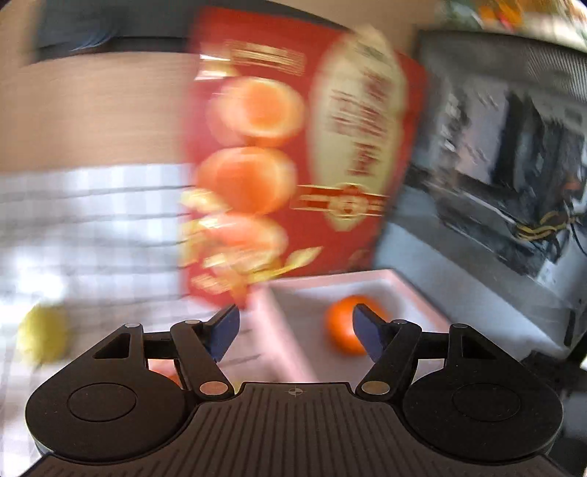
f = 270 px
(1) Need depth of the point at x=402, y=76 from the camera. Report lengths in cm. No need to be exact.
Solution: 29 cm.
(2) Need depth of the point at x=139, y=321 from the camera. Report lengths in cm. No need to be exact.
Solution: 28 cm.
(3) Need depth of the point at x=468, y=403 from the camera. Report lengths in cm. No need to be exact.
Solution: 5 cm.
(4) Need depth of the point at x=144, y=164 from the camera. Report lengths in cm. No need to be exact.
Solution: 31 cm.
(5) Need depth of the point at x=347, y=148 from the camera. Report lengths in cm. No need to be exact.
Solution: 30 cm.
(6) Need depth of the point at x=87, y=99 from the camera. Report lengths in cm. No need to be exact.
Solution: 23 cm.
